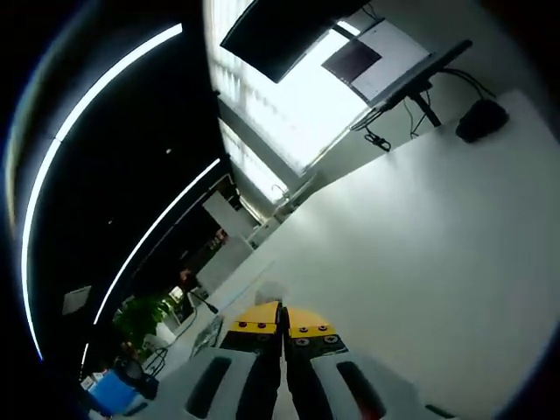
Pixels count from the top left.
**Point (x=368, y=251) is how far from the camera?
(A) 7.8 inches
(B) 16.8 inches**
(A)

**What's the depth of point (x=230, y=96) in this frame?
(A) 78.6 inches
(B) 50.5 inches**
(A)

**Say which is more distant from the camera: point (x=145, y=301) or point (x=313, y=267).
(A) point (x=313, y=267)
(B) point (x=145, y=301)**
(B)

**Which is more close to camera, point (x=230, y=130) or point (x=209, y=313)?
(A) point (x=209, y=313)
(B) point (x=230, y=130)**
(A)

**distance camera point (x=174, y=343)
(A) 22.3 inches
(B) 44.6 inches
(C) 89.3 inches**
(A)

